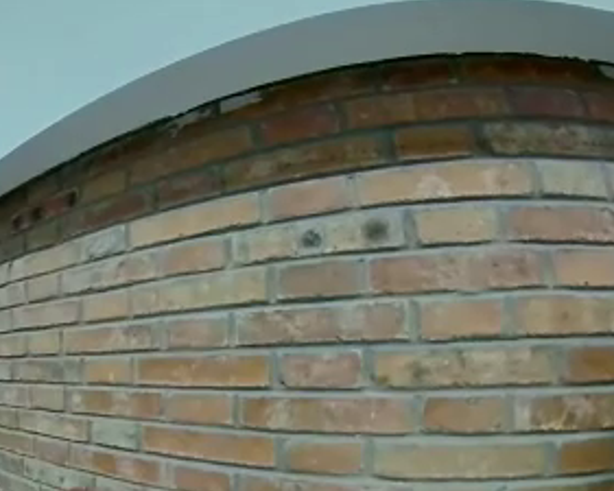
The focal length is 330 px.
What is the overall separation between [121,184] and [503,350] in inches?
24.26

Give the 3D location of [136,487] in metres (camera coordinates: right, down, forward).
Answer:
(-0.262, 0.390, 0.388)

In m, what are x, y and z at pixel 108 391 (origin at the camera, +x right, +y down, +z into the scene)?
(-0.323, 0.233, 0.437)

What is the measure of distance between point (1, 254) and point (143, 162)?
43.3 centimetres

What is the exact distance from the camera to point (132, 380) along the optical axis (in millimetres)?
436

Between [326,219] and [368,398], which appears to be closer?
[368,398]

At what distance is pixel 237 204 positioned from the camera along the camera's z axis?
1.569 feet

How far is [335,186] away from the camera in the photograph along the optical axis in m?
0.461

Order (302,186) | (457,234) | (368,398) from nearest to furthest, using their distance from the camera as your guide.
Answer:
(368,398)
(457,234)
(302,186)

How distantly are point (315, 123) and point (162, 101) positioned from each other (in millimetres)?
217

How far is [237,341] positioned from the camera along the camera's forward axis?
0.429 metres

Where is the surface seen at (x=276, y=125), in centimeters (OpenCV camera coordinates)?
(-3.9, -17.6, 49.6)

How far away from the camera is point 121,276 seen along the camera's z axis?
1.590 ft

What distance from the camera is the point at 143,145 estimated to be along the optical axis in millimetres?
533

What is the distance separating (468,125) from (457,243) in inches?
6.35

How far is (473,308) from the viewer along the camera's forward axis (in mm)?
399

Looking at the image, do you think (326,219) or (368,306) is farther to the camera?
(326,219)

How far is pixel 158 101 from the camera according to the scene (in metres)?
0.448

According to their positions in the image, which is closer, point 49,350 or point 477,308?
point 477,308

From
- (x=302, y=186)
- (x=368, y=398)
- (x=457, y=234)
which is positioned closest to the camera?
(x=368, y=398)

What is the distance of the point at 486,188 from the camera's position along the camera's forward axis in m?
0.431

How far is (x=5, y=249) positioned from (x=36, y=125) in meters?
0.349

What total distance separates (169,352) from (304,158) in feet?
1.123
